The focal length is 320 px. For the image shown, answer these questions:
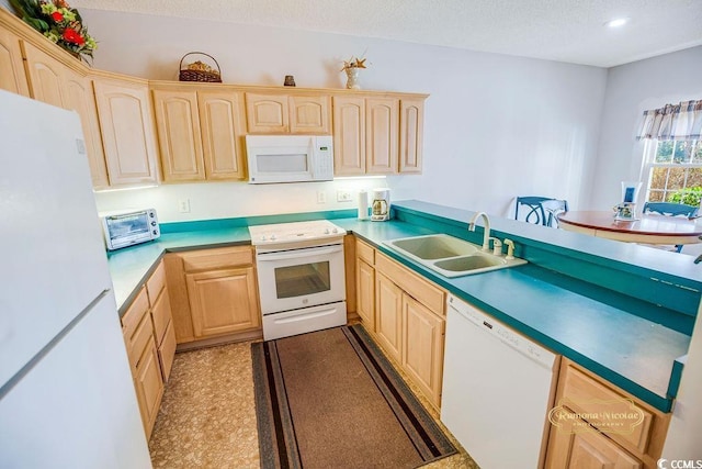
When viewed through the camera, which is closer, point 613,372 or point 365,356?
point 613,372

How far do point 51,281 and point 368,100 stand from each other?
2.57m

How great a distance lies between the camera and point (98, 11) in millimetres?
2332

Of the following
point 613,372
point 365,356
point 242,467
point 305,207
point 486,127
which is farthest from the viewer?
point 486,127

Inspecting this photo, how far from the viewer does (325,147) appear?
2.67m

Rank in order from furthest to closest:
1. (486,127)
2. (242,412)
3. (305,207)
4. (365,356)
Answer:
1. (486,127)
2. (305,207)
3. (365,356)
4. (242,412)

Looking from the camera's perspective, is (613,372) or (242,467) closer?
(613,372)

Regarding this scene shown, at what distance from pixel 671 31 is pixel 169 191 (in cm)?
477

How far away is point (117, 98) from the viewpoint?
210 cm

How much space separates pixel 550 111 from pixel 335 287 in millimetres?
3490

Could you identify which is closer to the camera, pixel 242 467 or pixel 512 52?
pixel 242 467

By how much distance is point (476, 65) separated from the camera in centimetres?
346

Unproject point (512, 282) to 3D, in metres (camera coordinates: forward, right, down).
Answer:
(1.46, 0.74, 0.22)

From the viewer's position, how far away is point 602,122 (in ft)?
13.9

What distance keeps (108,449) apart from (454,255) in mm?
2006

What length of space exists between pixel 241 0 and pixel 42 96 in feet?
4.68

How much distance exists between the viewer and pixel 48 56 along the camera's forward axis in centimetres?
157

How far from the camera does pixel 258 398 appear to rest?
78.1 inches

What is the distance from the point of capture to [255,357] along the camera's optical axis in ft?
7.87

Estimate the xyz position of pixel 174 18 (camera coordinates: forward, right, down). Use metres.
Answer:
(2.49, -1.38, -1.69)

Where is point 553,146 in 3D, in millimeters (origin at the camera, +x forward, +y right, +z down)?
(4059, 2587, -1122)

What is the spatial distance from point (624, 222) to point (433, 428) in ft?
8.64

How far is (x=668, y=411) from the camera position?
0.75 meters
